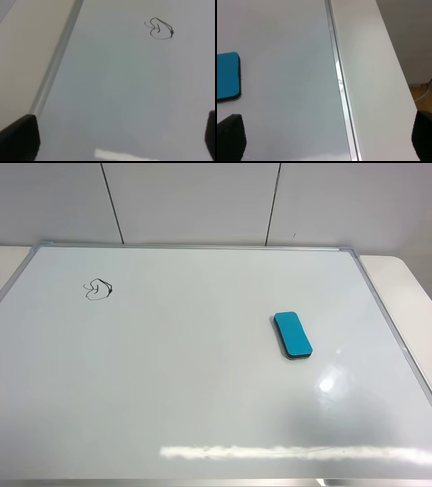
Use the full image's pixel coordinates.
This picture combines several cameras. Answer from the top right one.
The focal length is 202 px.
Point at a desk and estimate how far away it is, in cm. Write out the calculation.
Location: (368, 67)
Edge pixels: (347, 85), (404, 75)
Size in pixels = sqrt((404 - 347)^2 + (85 - 75)^2) = 58 px
Physical size ≈ 12.4 cm
Distance from the camera = focal length * physical size / size in pixels = 202 * 12.4 / 58 = 43.2 cm
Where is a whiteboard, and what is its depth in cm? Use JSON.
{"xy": [284, 67], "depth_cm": 43.9}
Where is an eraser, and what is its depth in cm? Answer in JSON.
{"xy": [227, 76], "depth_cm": 40.9}
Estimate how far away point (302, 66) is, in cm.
44.0
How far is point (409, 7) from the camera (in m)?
0.860
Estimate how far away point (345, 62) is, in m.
0.451
